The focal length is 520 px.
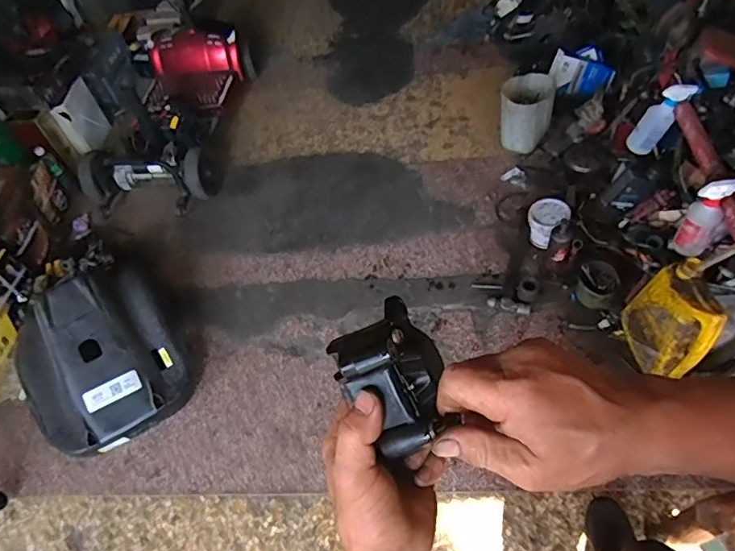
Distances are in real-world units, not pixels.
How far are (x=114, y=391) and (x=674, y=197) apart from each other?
1609 millimetres

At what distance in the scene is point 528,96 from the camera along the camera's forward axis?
5.755 feet

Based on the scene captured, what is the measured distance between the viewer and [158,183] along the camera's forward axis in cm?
189.6

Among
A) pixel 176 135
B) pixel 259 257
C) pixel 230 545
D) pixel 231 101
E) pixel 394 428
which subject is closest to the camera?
pixel 394 428

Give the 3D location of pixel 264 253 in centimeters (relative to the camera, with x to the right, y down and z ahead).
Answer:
(-34.1, -7.4, 172.8)

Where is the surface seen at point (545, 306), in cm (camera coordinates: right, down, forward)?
(51.1, 8.9, 149.3)

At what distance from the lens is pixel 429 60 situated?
7.214 ft

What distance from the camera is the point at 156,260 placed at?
5.705ft

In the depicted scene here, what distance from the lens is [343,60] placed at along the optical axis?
2275mm

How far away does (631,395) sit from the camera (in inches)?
11.77

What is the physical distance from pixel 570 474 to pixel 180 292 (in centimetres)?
154.3

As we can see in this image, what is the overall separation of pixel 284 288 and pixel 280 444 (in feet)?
1.614

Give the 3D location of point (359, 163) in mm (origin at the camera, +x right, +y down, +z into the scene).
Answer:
(-28, -409, 1914)

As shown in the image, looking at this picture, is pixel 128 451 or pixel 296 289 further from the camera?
pixel 296 289

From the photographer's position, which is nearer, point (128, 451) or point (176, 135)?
point (128, 451)

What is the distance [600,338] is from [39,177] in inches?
75.01

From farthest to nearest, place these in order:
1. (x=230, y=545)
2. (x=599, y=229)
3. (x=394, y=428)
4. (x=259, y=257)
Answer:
(x=259, y=257) → (x=599, y=229) → (x=230, y=545) → (x=394, y=428)

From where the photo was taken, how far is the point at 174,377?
143.2 cm

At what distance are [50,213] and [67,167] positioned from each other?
274 mm

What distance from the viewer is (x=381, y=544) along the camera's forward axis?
1.051 ft

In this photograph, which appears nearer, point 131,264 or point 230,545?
point 230,545

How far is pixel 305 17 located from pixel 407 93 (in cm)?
85.8

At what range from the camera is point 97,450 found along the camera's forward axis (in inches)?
54.77
